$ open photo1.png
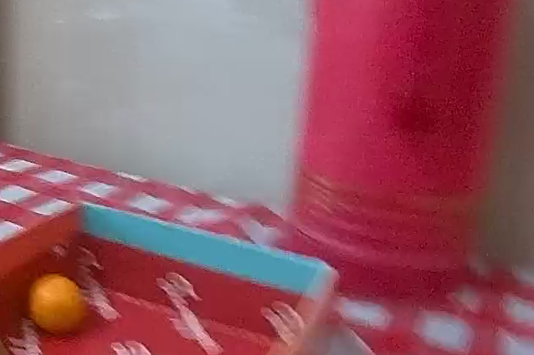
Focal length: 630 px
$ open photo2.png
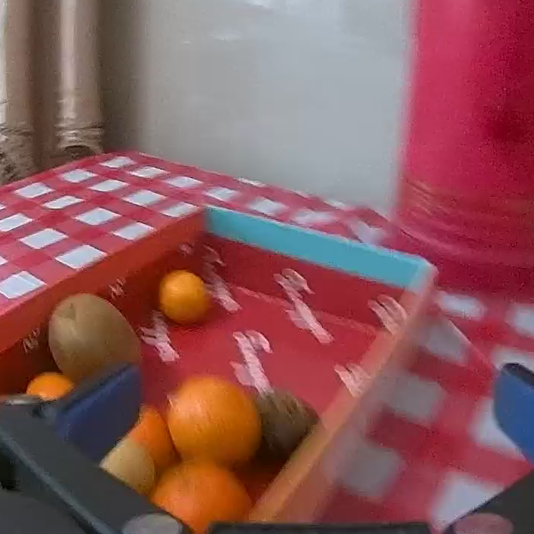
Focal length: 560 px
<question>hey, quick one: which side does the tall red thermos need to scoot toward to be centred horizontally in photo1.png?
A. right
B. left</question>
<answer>B</answer>
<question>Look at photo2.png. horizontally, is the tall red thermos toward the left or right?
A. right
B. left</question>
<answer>A</answer>
